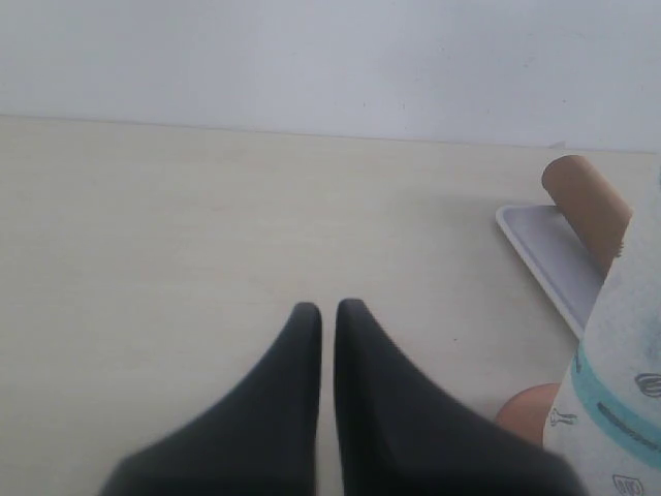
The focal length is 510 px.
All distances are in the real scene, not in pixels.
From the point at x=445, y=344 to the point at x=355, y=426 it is 31 cm.
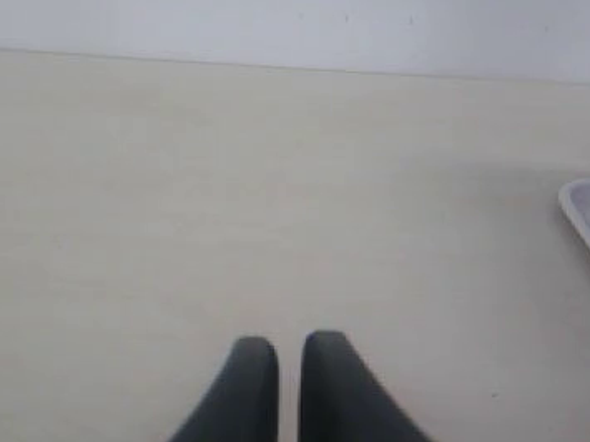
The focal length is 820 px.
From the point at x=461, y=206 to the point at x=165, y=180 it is 19 cm.
